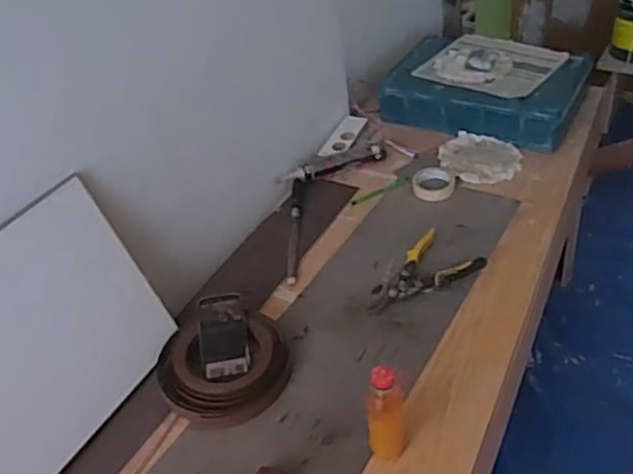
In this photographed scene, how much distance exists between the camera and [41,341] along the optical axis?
104.8cm

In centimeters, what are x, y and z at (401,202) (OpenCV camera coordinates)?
(19.5, -8.0, 145.3)

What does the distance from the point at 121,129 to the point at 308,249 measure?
1.412 feet

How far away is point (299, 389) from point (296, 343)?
0.101 metres

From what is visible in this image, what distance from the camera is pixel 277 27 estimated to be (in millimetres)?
1410

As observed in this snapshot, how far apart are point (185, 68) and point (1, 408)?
0.653 metres

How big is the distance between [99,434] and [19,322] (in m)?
0.215

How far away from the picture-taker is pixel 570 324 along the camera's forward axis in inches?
74.17

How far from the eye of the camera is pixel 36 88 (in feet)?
3.504

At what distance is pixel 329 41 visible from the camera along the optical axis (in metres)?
1.553

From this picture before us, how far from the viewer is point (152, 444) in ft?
3.410

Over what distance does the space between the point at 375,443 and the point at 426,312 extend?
11.47 inches

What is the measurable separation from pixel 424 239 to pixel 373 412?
0.463 meters

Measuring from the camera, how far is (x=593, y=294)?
1.961 meters

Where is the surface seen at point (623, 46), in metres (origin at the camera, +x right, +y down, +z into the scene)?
(0.981, -0.608, 2.004)

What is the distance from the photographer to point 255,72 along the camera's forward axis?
1.394 metres

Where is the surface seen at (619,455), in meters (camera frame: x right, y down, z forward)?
(0.735, 0.523, 1.550)

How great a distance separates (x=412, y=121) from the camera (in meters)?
1.634
